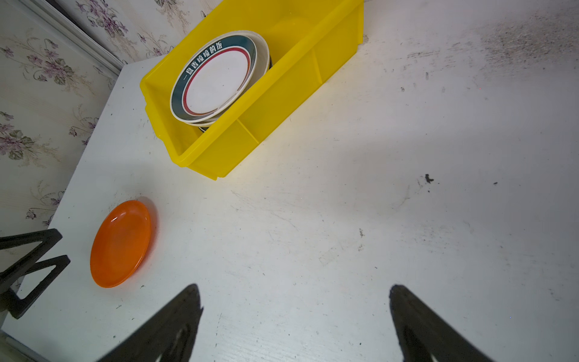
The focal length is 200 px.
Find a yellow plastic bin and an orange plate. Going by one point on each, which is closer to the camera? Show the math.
Yellow plastic bin: pixel (310, 32), depth ≈ 28.4 cm
Orange plate: pixel (123, 235), depth ≈ 40.9 cm
Depths: 28.4 < 40.9
Answer: yellow plastic bin
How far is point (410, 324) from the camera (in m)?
0.08
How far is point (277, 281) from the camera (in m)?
0.29
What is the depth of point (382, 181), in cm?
28.4
